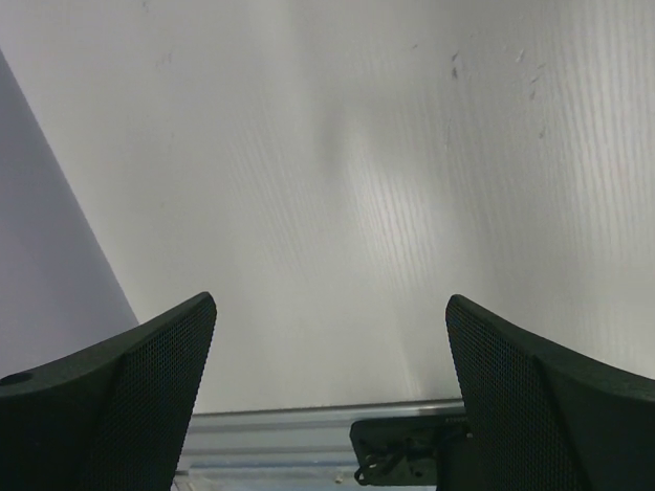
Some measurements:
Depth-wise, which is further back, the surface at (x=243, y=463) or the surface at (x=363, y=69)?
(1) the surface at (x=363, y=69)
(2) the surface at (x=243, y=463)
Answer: (2)
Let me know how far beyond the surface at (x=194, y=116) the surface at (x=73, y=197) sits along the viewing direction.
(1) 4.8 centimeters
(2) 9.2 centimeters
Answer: (1)
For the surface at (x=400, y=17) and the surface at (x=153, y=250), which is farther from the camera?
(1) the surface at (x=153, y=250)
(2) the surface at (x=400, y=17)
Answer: (1)
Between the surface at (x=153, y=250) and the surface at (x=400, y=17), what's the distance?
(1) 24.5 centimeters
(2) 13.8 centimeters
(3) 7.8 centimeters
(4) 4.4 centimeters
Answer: (1)
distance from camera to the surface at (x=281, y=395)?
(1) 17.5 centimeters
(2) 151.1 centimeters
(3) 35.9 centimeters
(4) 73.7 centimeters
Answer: (3)
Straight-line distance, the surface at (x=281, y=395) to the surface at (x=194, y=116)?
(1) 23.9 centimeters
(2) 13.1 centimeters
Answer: (1)
